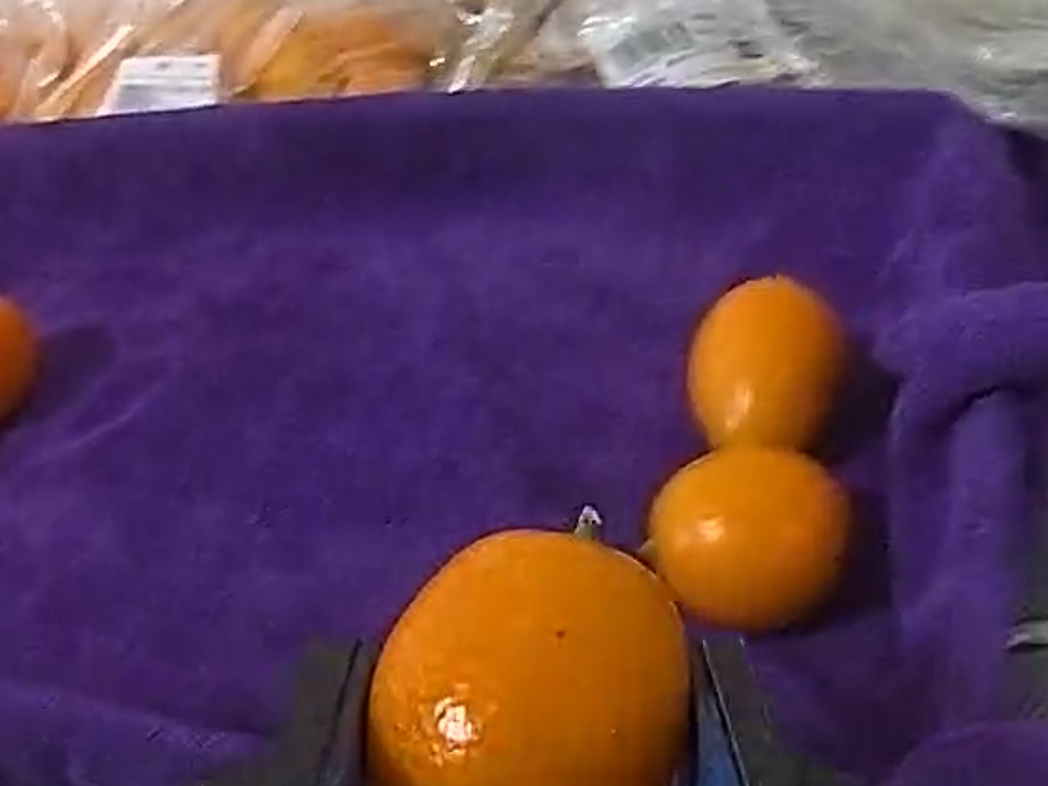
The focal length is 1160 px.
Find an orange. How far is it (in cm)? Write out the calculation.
Location: (530, 696)
Edge pixels: (368, 709), (688, 709)
Size in pixels = 688 - 368 = 320 px
Physical size ≈ 3.1 cm
Depth = focal length * physical size / size in pixels = 1160 * 3.1 / 320 = 11.2 cm
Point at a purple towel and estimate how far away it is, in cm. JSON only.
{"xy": [332, 340], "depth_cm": 29.4}
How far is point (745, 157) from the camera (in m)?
0.292
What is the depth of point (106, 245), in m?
0.351
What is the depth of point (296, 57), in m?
0.374
